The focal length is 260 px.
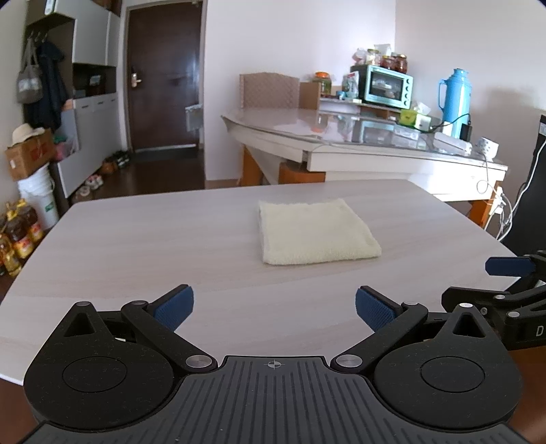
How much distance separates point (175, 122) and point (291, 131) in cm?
302.3

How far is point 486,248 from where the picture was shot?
0.331 m

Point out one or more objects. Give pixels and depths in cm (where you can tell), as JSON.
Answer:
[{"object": "pale wood table", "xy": [137, 239], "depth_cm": 32.1}, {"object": "blue thermos", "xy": [456, 99], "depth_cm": 79.9}, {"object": "teal oven", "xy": [386, 85], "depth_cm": 161.9}, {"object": "glass-topped white table", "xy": [358, 136]}, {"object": "box", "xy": [29, 157]}, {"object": "cream towel", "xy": [316, 235], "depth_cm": 33.8}]

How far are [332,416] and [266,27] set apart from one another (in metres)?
2.088

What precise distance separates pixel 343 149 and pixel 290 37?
164.2 centimetres

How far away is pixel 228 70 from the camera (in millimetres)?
1603

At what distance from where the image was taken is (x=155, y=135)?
9.955 feet

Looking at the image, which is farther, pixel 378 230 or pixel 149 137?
pixel 149 137

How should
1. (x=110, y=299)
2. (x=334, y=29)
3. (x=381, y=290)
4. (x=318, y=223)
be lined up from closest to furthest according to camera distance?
(x=110, y=299)
(x=381, y=290)
(x=318, y=223)
(x=334, y=29)

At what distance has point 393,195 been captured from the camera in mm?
502

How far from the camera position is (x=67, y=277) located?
23.6cm

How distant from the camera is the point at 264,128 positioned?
0.560 metres

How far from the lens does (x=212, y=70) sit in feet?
5.186

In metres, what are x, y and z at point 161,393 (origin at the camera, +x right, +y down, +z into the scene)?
(-0.024, 0.037, 0.043)

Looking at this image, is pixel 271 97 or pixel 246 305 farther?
pixel 271 97

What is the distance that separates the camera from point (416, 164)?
1.879ft

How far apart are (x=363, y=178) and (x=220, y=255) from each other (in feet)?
1.349

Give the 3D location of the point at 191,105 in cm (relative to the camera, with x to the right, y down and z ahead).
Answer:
(-105.9, -155.0, 292.1)
